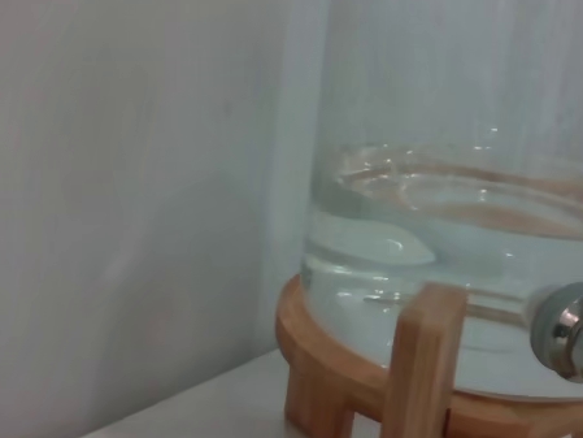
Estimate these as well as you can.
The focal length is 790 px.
(1) Depth reading at pixel (159, 105) in centimetres? Number only.
Solution: 38.9
(2) What's the depth of the wooden stand located at (416, 408) in this frame in centimetres? Number only.
Solution: 23.3
(3) Which is farther out, pixel (270, 63) or pixel (57, 273)?
Solution: pixel (270, 63)
(4) Tell me how far it is between pixel (159, 105) and the wooden stand located at (416, 408). [centimetres] Number only.
Solution: 21.7
(5) What distance separates pixel (57, 273) from pixel (85, 338) in centimetres? Number only.
Solution: 4.1
(6) What depth does the camera see pixel (111, 213) at in centimetres? Number only.
Solution: 38.5
(7) Length of the straight line joining pixel (581, 335) and pixel (270, 63) in centimetres? Number only.
Solution: 25.4
(8) Pixel (111, 213) to pixel (574, 372), how far in centimetres? Number only.
Solution: 22.9
